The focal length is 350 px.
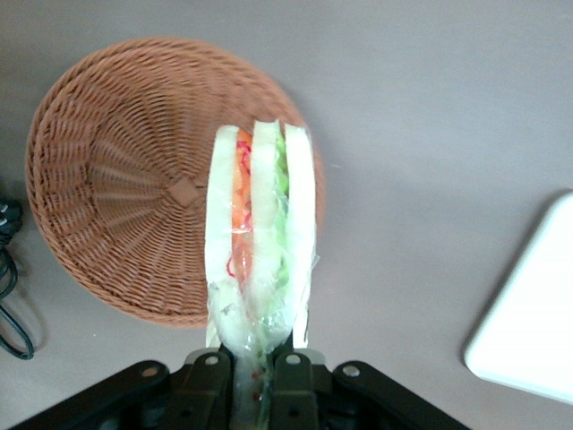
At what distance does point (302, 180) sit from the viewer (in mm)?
136

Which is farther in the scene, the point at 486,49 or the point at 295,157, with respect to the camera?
the point at 486,49

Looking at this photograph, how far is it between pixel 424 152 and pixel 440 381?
0.316 metres

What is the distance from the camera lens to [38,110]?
12.41 inches

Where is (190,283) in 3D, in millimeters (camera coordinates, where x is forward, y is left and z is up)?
(411, 117, -76)

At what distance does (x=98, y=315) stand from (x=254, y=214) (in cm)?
41.3

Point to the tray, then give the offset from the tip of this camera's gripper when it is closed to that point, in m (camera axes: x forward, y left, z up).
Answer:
(529, 327), offset (0.277, -0.319, -0.085)

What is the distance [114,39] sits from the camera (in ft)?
1.130

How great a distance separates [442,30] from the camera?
339 mm

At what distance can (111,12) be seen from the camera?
33.7 cm

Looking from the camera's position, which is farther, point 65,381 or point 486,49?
point 65,381

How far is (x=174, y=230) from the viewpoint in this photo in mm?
395

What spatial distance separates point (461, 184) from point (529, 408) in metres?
0.352

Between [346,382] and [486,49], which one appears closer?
[346,382]

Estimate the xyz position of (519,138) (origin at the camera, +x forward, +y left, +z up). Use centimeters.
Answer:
(37.0, -24.8, 8.7)

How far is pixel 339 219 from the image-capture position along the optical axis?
402 millimetres

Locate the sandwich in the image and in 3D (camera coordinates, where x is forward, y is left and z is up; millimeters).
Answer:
(260, 246), at (129, 11, -10)

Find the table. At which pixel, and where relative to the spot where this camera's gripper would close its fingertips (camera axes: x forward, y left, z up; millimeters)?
(431, 107), offset (198, -161, 169)

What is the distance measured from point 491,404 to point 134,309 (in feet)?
1.622

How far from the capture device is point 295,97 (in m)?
0.359

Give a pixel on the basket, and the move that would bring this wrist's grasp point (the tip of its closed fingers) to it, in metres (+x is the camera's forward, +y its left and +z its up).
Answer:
(117,187), offset (0.216, 0.176, 0.088)
